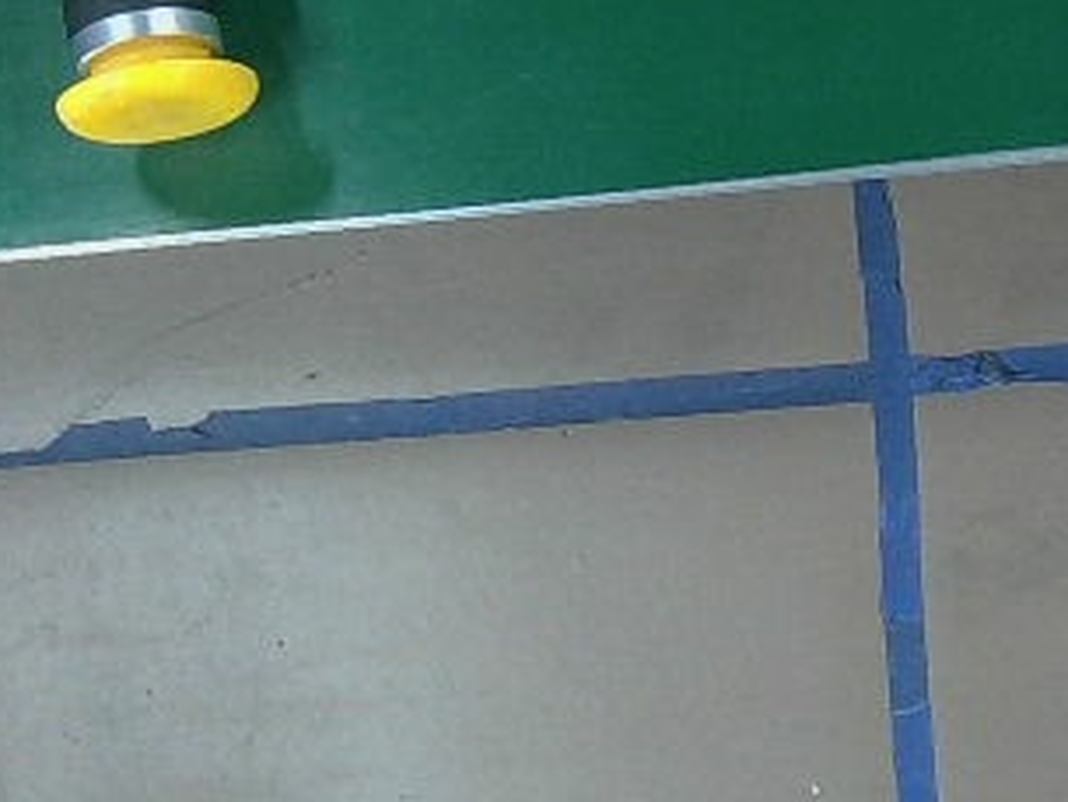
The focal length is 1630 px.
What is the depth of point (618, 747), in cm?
41.7
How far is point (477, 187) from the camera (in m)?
0.336
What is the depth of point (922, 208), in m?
0.400
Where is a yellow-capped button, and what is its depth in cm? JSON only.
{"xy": [148, 92], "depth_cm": 31.3}
